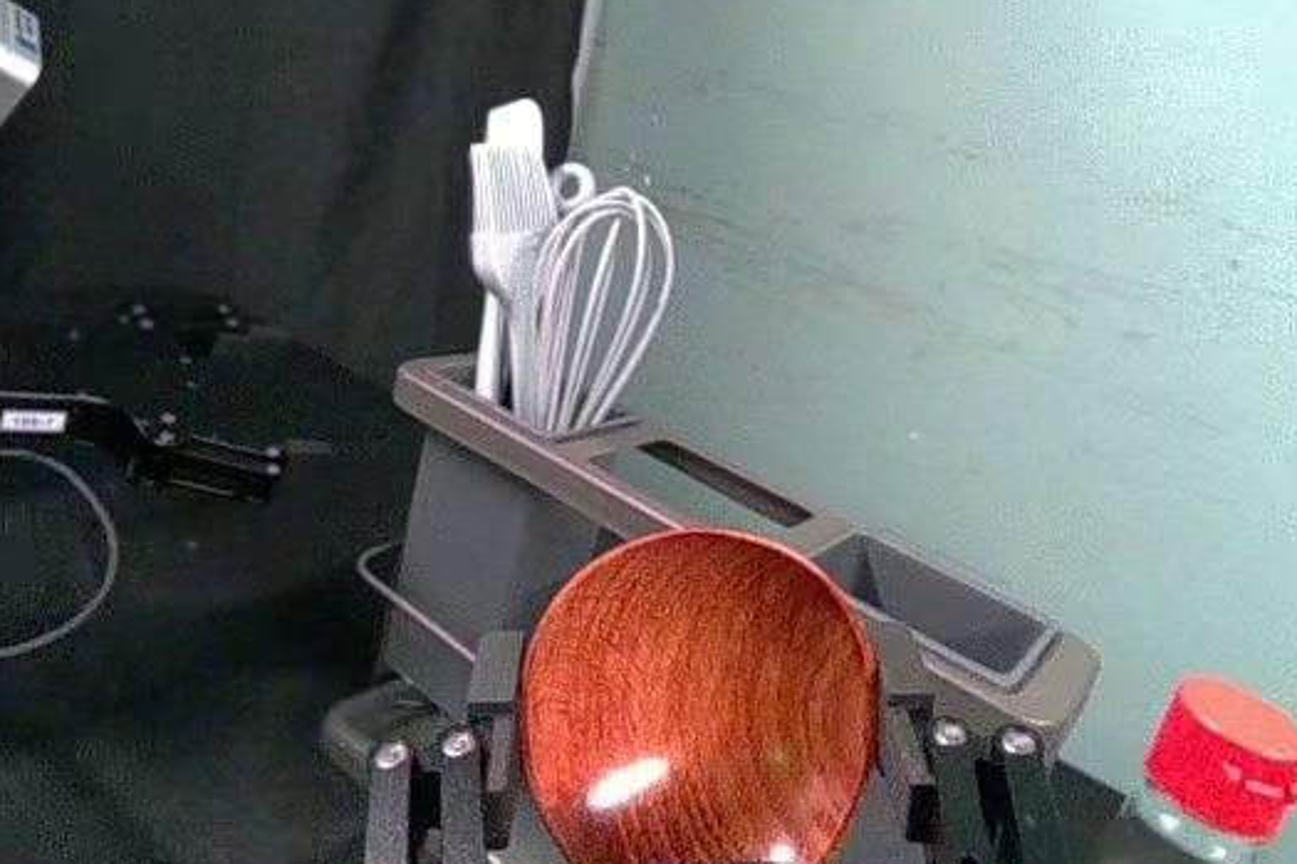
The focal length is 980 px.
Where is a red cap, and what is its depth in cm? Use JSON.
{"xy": [1231, 756], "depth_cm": 21.8}
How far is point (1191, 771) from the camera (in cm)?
22.4
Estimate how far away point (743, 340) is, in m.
0.92
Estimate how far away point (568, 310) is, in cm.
35.8
